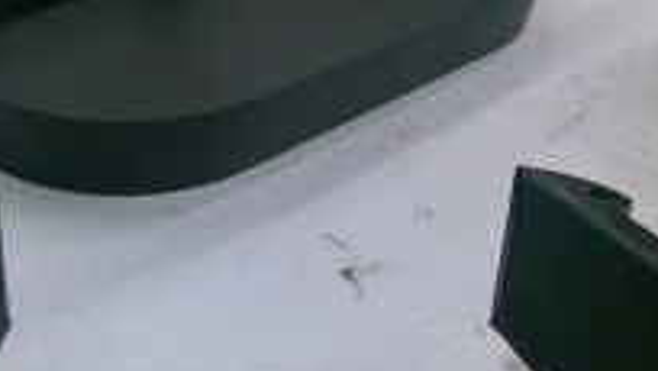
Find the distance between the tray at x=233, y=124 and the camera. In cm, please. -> About 22.2 cm.
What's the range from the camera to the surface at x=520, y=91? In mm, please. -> About 307 mm.
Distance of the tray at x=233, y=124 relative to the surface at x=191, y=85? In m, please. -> About 0.059 m.
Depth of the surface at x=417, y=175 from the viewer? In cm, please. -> About 25.5 cm.
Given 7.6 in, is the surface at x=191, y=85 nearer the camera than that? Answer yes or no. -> No.
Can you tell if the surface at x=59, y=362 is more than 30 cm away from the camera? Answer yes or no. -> No.
